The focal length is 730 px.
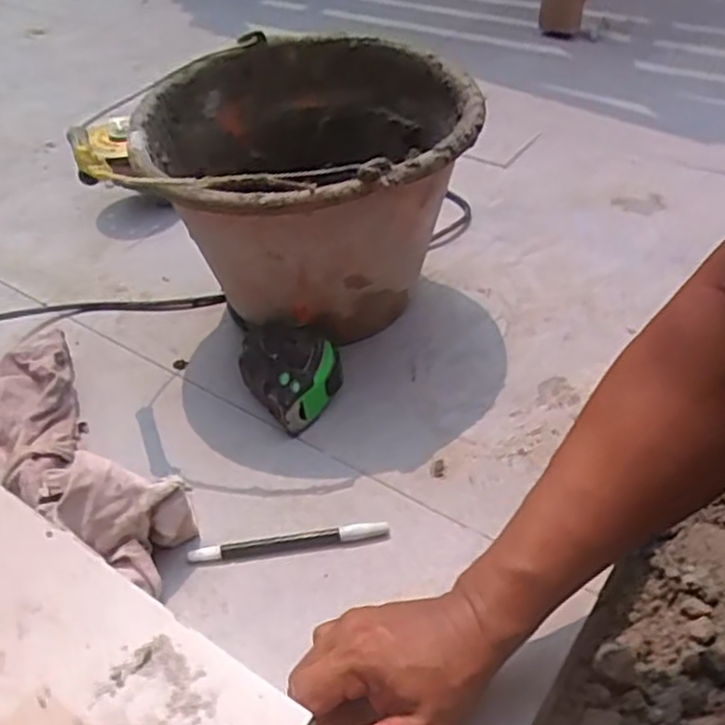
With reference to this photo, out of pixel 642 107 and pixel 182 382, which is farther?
pixel 642 107

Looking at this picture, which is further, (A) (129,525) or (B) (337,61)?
(B) (337,61)

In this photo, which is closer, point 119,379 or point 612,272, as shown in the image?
point 119,379

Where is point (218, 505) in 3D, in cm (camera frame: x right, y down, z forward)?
(-11.1, 11.1, 55.6)

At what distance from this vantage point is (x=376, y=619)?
401mm

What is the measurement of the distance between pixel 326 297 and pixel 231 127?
0.20 m

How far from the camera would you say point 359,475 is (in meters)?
0.57

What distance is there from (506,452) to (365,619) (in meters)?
0.23

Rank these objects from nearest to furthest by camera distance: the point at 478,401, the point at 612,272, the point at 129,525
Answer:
1. the point at 129,525
2. the point at 478,401
3. the point at 612,272

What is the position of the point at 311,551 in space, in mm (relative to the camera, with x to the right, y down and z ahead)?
(-37, 136, 519)

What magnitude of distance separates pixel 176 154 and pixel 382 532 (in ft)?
1.21

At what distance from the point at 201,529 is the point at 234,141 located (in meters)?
0.37

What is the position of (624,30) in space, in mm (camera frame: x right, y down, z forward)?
(415, -526, 1190)

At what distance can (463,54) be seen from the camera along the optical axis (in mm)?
1116

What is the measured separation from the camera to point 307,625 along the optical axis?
0.48 m

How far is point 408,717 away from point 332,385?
0.30 metres

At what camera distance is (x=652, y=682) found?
1.636ft

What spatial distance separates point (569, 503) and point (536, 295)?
1.174ft

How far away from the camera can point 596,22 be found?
120.3 centimetres

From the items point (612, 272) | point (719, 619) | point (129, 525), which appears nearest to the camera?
point (129, 525)

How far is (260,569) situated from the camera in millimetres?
509

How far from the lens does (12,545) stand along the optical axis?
1.372 feet

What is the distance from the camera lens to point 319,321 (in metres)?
0.64
